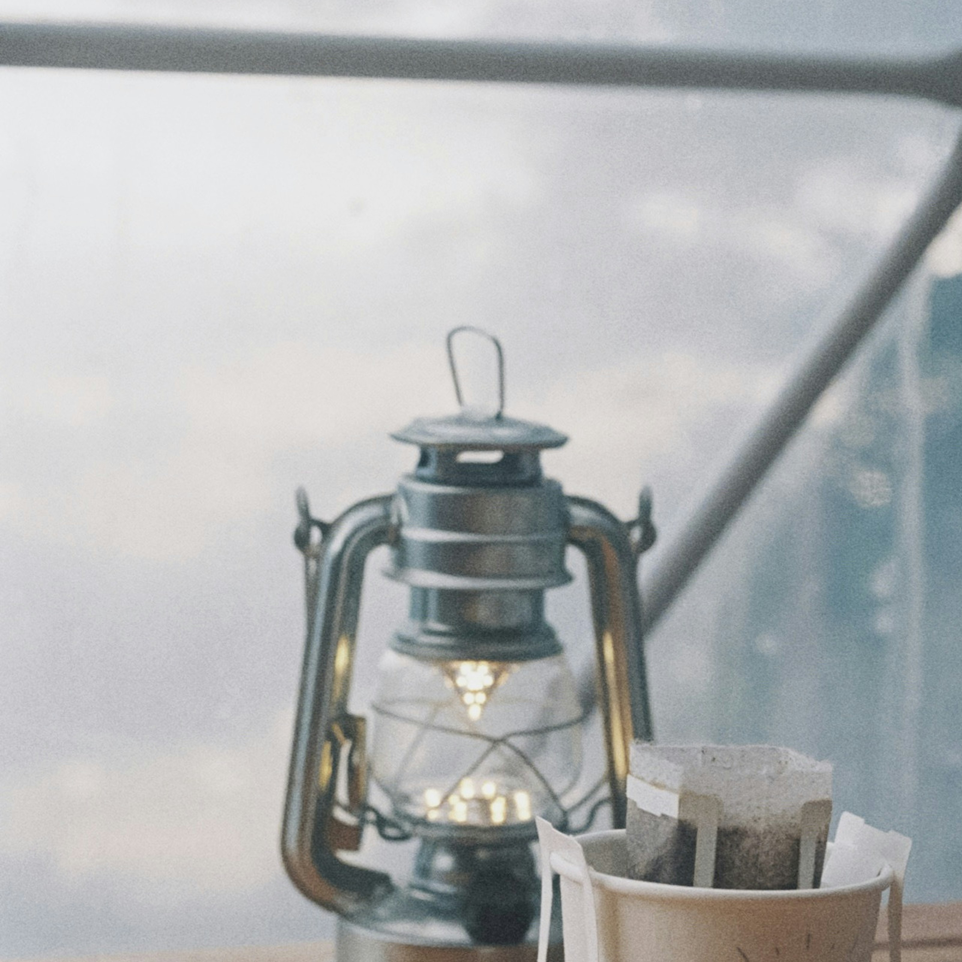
<question>camera to the silver kerosene lantern distance pls</question>
<answer>96.5cm.</answer>
<question>camera to the lantern glass globe distance pls</question>
<answer>96.8cm.</answer>
<question>camera to the lantern top cap near (480, 433) distance pls</question>
<answer>94.1cm.</answer>
<question>camera to the drip coffee bag near (726, 816) distance pls</question>
<answer>72.8cm.</answer>
<question>camera to the surface at (681, 657) distance pls</question>
<answer>139.7cm.</answer>
<question>camera to the surface at (747, 253) distance pls</question>
<answer>134.1cm.</answer>
<question>Measure how far the silver kerosene lantern near (457, 725) and the drip coffee bag near (726, 816) are from each other.</question>
<answer>25.2cm.</answer>
<question>From the viewpoint of this shot, is the surface at (124, 356) under 57cm away? (yes/no)</question>
<answer>No.</answer>
